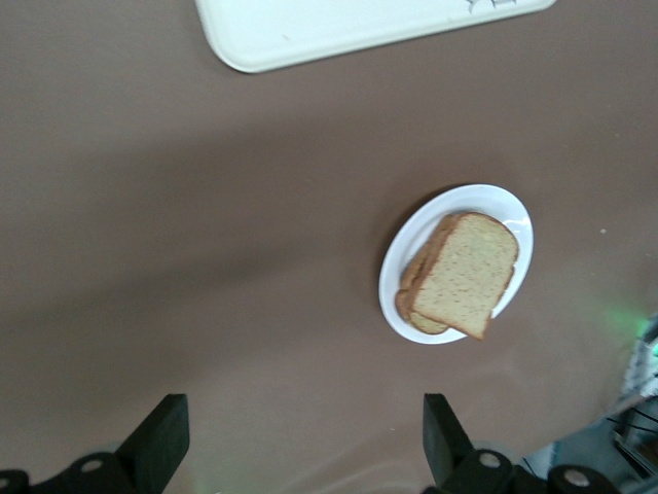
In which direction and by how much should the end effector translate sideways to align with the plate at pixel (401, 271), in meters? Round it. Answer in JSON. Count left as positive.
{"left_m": -0.09}

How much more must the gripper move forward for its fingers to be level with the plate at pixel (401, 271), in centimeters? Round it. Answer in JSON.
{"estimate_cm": 33}

